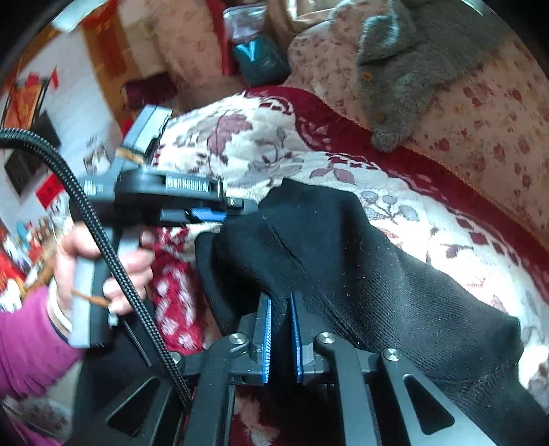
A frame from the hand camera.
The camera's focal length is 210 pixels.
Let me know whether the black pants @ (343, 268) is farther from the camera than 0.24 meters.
No
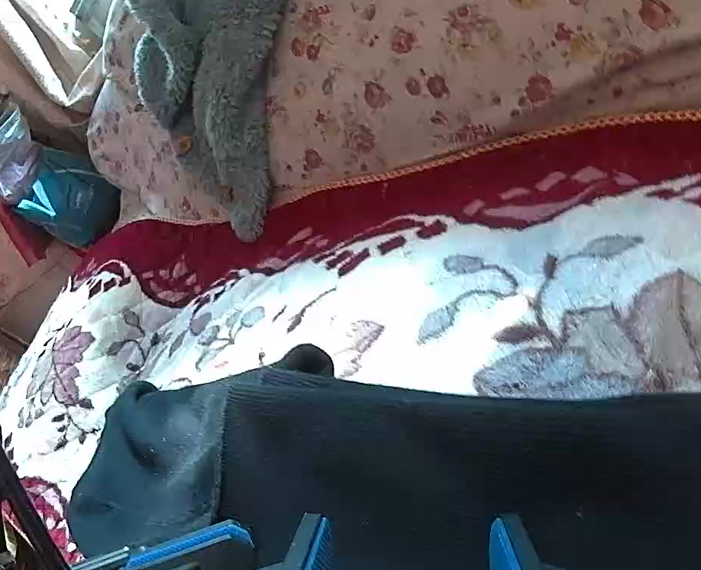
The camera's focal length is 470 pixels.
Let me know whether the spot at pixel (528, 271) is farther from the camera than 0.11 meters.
Yes
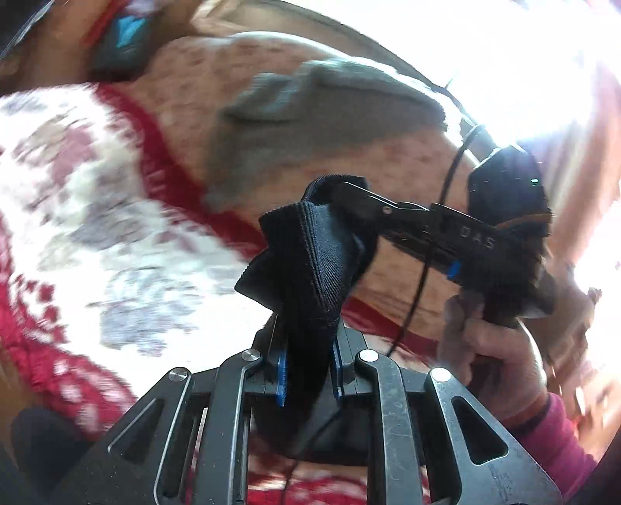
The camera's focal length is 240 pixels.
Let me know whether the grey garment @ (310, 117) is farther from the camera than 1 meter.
No
